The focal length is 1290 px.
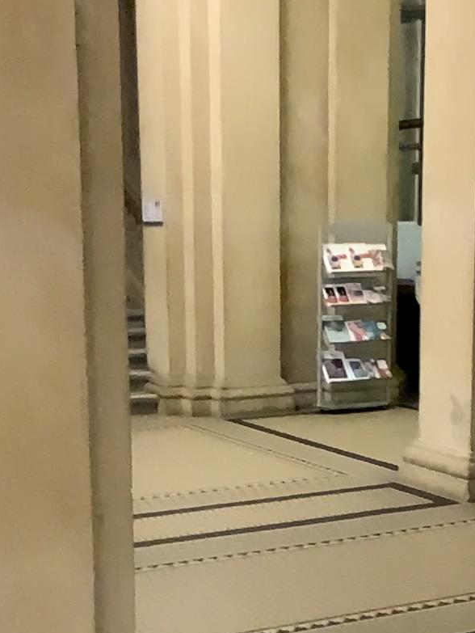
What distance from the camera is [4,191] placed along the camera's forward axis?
3.25m

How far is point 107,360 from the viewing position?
3494mm

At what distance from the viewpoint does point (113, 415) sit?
354cm

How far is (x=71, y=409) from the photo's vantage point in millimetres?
3377

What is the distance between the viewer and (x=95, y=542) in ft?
11.4
